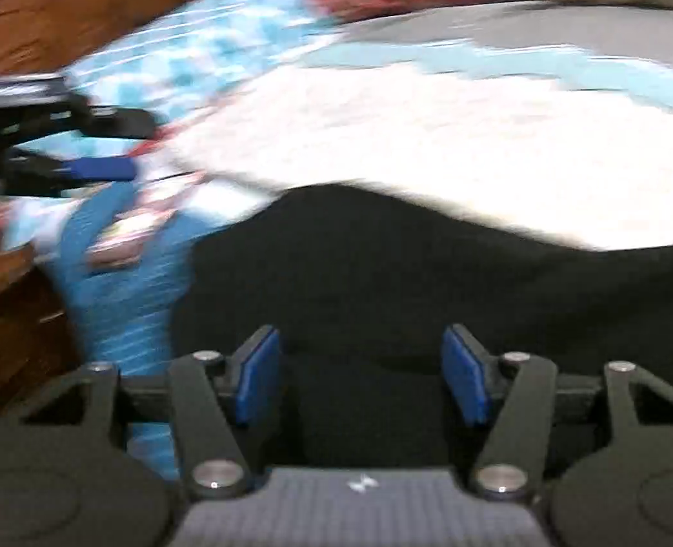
### Guess how far the bed at (499,129) is from the lens. Roughly is fine. Use a full sentence.
The camera sees the bed at (499,129) at a depth of 37 cm.

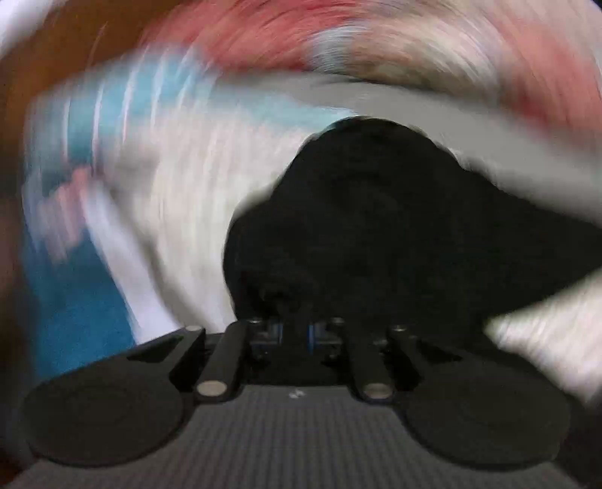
### Guess how far point (147,148) is from the lens. Roughly is fine. Use a full sentence.
The camera sees point (147,148) at a depth of 45 cm.

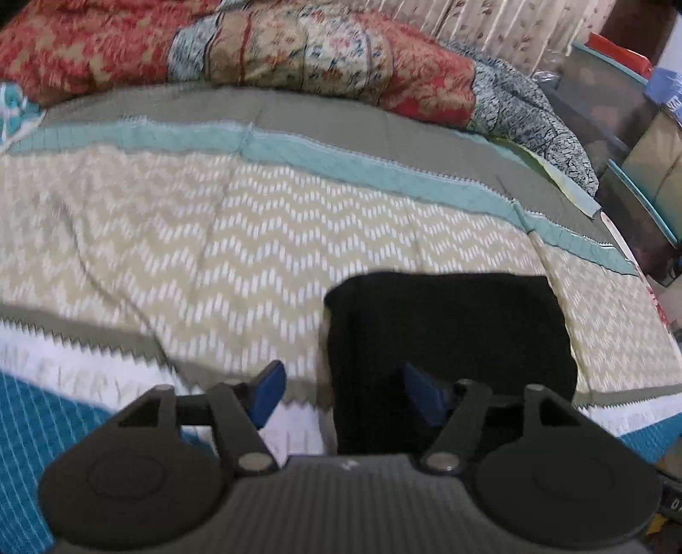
### Guess how far the bedspread at (212,238) is from the lens. Roughly is fine. Use a full sentence.
The camera sees the bedspread at (212,238) at a depth of 26 cm.

